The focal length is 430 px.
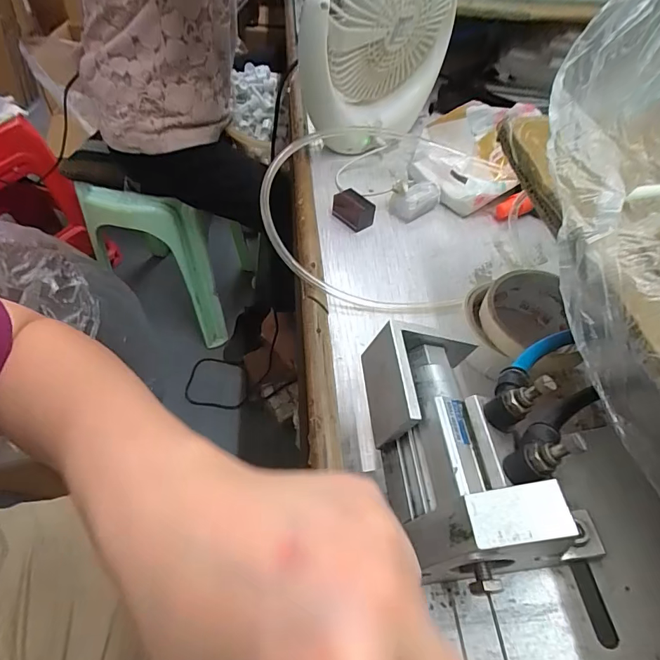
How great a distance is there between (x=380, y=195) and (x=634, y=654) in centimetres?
39.0

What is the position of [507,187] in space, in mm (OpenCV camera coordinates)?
(184, -148, 446)

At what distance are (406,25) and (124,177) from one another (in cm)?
67.9

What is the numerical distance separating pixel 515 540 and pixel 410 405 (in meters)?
0.069

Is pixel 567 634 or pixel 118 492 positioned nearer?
pixel 118 492

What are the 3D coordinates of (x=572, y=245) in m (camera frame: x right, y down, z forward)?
(0.108, -0.038, 0.192)

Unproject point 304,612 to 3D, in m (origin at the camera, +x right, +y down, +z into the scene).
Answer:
(-0.006, 0.071, 0.108)

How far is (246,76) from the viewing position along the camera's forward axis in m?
0.903

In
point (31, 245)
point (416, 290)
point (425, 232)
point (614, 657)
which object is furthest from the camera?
point (31, 245)

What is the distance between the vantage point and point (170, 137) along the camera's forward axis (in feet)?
2.617

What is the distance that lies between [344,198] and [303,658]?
397 millimetres

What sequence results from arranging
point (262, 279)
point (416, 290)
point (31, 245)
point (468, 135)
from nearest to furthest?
point (416, 290), point (468, 135), point (31, 245), point (262, 279)

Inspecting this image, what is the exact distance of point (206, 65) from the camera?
770mm

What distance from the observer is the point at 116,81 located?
734mm

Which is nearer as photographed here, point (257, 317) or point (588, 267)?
point (588, 267)

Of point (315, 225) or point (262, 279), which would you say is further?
point (262, 279)

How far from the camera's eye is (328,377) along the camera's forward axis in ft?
1.021

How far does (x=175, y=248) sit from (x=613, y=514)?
966mm

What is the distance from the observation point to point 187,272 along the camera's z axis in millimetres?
1060

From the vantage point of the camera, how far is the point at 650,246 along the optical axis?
7.84 inches

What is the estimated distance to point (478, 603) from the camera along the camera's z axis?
206 mm

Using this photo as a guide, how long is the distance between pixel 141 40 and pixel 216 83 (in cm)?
14.7

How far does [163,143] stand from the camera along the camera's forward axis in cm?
78.5
